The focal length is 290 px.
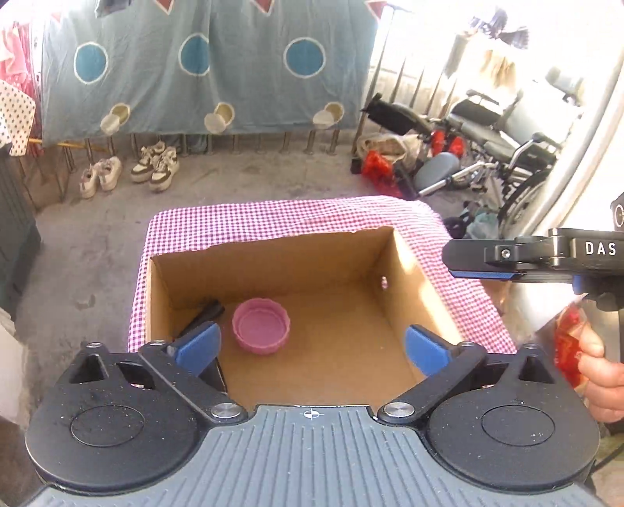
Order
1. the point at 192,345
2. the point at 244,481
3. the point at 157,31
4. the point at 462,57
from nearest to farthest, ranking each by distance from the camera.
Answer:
the point at 244,481 < the point at 192,345 < the point at 157,31 < the point at 462,57

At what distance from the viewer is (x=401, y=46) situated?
122.0 cm

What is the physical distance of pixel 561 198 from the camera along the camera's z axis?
806 millimetres

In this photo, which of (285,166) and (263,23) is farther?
(285,166)

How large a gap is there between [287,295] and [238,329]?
3.41 inches

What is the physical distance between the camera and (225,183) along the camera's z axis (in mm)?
1298

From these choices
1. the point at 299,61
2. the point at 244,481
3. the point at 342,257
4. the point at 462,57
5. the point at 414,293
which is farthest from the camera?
the point at 462,57

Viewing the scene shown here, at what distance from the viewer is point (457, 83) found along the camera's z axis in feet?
4.654

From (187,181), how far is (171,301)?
109.2 cm

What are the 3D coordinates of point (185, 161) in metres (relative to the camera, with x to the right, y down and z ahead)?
(-0.661, -0.495, 1.360)

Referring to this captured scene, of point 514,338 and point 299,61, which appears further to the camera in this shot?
point 299,61

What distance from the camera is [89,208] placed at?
1.031 m

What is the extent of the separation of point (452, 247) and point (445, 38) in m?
1.732

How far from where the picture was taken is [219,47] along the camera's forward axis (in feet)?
3.308

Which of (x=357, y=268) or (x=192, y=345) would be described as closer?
(x=192, y=345)

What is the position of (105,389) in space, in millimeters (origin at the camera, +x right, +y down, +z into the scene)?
(-53, 33, 54)

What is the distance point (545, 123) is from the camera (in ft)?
3.316

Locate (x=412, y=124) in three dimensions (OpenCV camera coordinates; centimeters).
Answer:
(39.8, -53.4, 105.1)

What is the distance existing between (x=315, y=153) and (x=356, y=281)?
1364 millimetres

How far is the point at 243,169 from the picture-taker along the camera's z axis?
139.3cm

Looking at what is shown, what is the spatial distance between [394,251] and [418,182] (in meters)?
0.807

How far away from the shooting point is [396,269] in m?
0.364

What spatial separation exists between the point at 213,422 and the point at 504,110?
5.924 feet
